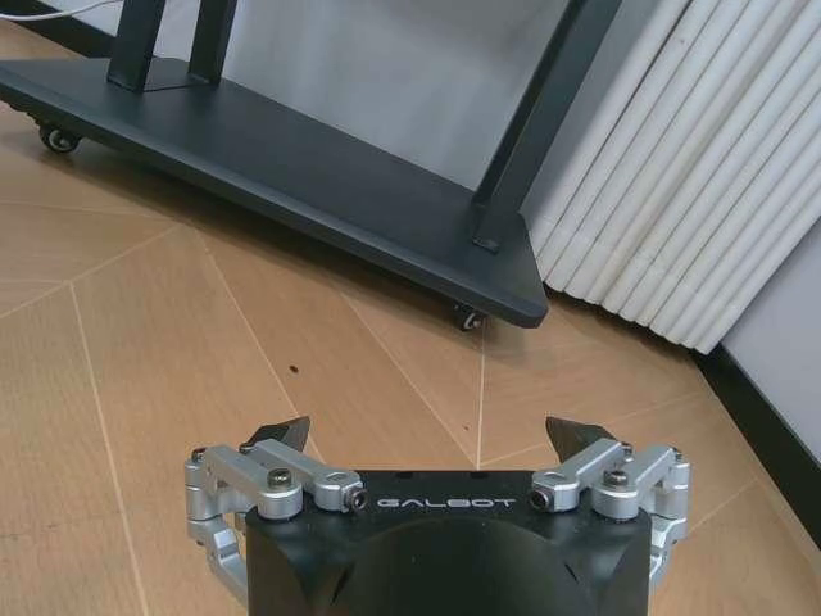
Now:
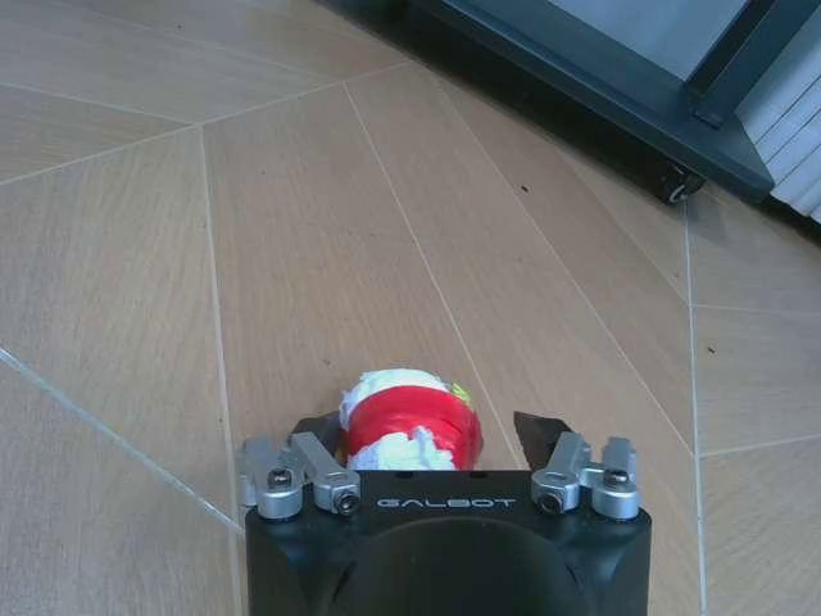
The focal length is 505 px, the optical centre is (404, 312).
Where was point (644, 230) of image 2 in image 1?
[435, 377]
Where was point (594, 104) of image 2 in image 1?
[368, 255]
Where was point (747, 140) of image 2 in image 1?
[528, 256]
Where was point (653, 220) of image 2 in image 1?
[447, 358]
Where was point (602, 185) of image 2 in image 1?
[392, 330]
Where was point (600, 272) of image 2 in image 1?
[375, 460]
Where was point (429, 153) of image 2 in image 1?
[172, 356]
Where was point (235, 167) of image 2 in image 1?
out of view
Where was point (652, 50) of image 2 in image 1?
[443, 166]
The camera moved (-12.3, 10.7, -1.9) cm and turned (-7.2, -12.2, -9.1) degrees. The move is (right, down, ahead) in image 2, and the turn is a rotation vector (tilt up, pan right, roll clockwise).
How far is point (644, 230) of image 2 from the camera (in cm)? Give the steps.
Same point in image 1: (435, 377)
Lens distortion: small
Corrected for the turn = (435, 377) rotated by (7.2, 12.2, 9.1) degrees = (539, 327)
Shift in x = 539 − 644 = -105 px
Pixels from centre = 539 − 404 = 135 px
Depth = (focal length × move right − pixels from centre × move ahead) ÷ shift = (505 × (-12.3) − 135 × (-1.9)) ÷ (-105) = (-6211.5 − (-256.5)) ÷ (-105) = -5955 ÷ (-105) = 56.7 cm
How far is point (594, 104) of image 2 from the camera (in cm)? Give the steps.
Same point in image 1: (368, 255)
Lens distortion: small
Corrected for the turn = (368, 255) rotated by (7.2, 12.2, 9.1) degrees = (491, 192)
Shift in x = 491 − 594 = -103 px
Pixels from centre = 491 − 404 = 87 px
Depth = (focal length × move right − pixels from centre × move ahead) ÷ shift = (505 × (-12.3) − 87 × (-1.9)) ÷ (-103) = (-6211.5 − (-165.3)) ÷ (-103) = -6046.2 ÷ (-103) = 58.7 cm
